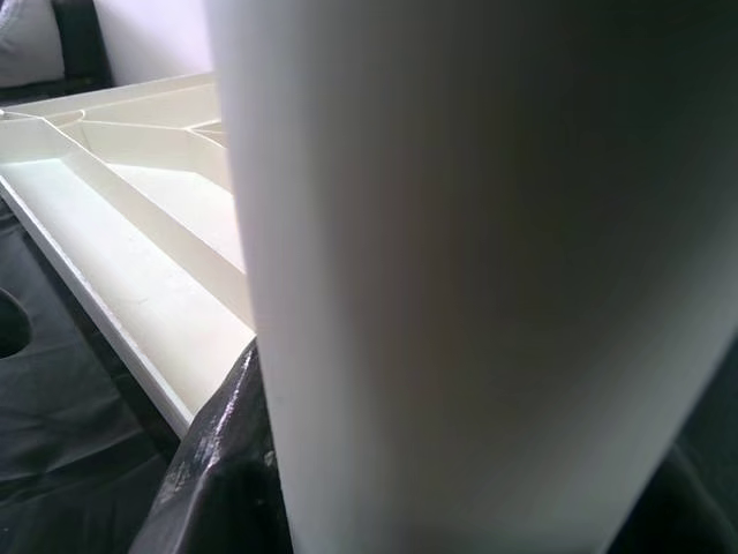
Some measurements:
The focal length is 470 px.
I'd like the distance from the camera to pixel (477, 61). The depth of pixel (477, 61) is 41 mm.
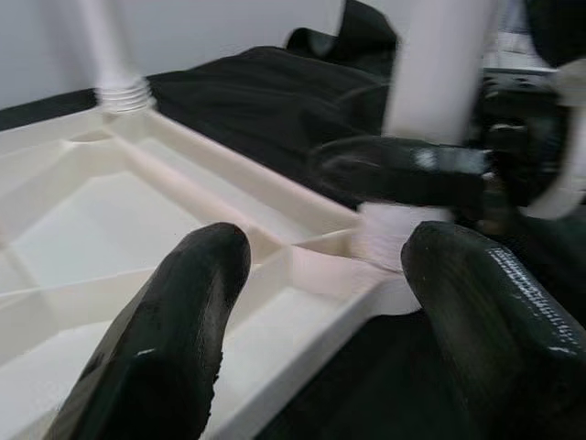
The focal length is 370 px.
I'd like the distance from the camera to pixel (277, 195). The depth of pixel (277, 195) is 294 mm.
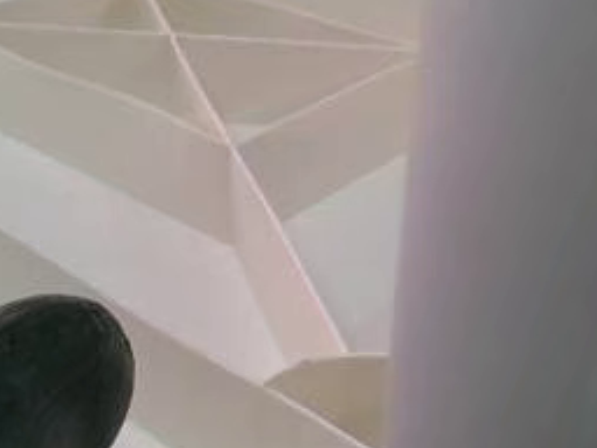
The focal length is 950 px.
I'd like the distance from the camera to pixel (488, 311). The depth of pixel (488, 311) is 55 mm.
